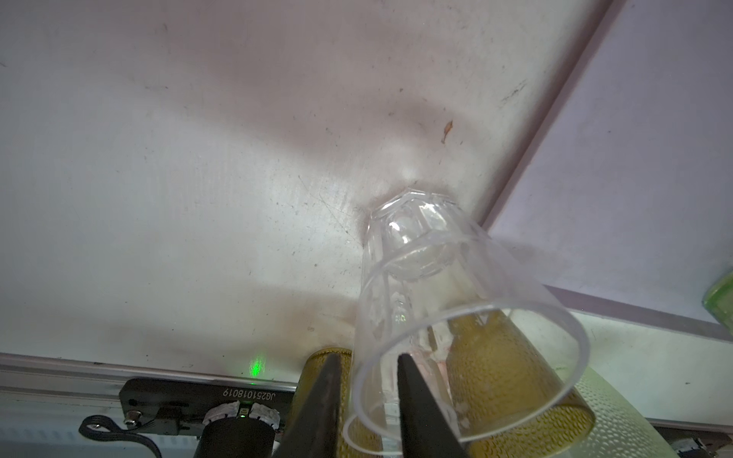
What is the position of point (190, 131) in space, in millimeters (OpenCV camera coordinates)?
(-86, -43, 124)

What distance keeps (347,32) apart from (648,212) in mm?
210

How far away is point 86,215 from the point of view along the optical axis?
0.14 metres

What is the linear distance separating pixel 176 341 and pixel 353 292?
0.14 meters

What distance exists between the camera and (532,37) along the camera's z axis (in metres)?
0.12

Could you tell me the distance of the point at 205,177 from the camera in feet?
0.45

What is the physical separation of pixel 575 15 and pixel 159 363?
342 millimetres

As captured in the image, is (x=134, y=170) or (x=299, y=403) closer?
(x=134, y=170)

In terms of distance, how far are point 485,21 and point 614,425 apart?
0.29m

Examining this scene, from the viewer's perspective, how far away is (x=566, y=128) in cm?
13.4

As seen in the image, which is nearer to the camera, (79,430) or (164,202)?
(164,202)

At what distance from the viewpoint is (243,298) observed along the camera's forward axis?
0.18 meters

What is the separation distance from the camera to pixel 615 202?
0.523 ft

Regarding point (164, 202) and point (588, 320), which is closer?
point (164, 202)

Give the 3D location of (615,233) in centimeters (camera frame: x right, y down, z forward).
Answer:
(16.6, 0.6, 17.2)

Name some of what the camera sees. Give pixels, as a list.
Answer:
- clear glass (436, 277)

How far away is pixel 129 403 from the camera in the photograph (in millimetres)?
215

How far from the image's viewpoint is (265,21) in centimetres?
10.6
